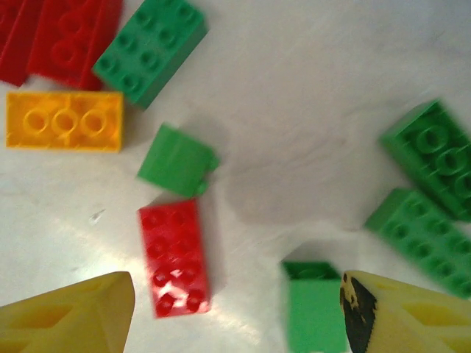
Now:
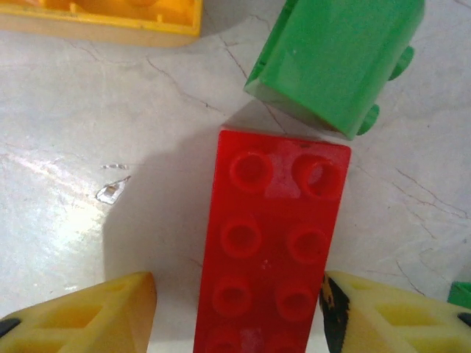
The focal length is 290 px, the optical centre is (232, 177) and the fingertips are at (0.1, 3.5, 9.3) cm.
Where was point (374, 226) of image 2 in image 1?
[226, 231]
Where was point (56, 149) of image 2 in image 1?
[72, 198]
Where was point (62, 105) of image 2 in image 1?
[75, 179]
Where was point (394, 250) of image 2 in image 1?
[240, 243]
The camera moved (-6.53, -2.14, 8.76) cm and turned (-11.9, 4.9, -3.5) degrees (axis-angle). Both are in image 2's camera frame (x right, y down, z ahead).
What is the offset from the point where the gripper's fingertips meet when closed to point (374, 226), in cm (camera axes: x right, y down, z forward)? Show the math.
Match in image 1: (226, 231)
Lens distortion: small
With the camera's turn undone = (226, 231) rotated by (11.9, -4.9, 3.5) degrees = (200, 169)
Parallax in x = 200 - 374 = -174 px
Pixels from centre = 200 - 232 = -32 px
Depth = (focal length · move right - pixels from centre · move ahead) / parallax = (290 · (-6.53) - (-32) · 8.76) / (-174) = (-1893.7 - (-280.32)) / (-174) = -1613.38 / (-174) = 9.3 cm
Right of the camera = (x - centre x) · depth / focal length = (374 - 232) · 9.3 / 290 = 4.6 cm
Down from the camera = (y - centre y) · depth / focal length = (226 - 177) · 9.3 / 290 = 1.6 cm
From the fingertips = (right, down, depth) - fingertips = (4.6, 1.6, 9.3) - (0.1, 3.5, 9.3) = (4.5, -1.9, 0.0) cm
If I closed now, would that point be between the fingertips? maybe
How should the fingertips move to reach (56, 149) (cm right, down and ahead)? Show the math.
Match in image 1: (72, 198)
Lens distortion: small
With the camera's turn undone = (72, 198) rotated by (11.9, -4.9, 3.5) degrees = (37, 126)
Parallax in y = 126 - 149 = -23 px
Pixels from centre = 126 - 177 = -51 px
Depth = (focal length · move down - pixels from centre · move ahead) / parallax = (290 · (-2.14) - (-51) · 8.76) / (-23) = (-620.6 - (-446.76)) / (-23) = -173.84 / (-23) = 7.6 cm
Right of the camera = (x - centre x) · depth / focal length = (56 - 232) · 7.6 / 290 = -4.6 cm
Down from the camera = (y - centre y) · depth / focal length = (149 - 177) · 7.6 / 290 = -0.7 cm
From the fingertips = (right, down, depth) - fingertips = (-4.6, -0.7, 7.6) - (0.1, 3.5, 9.3) = (-4.7, -4.2, -1.7) cm
If I closed now, would that point be between the fingertips? no
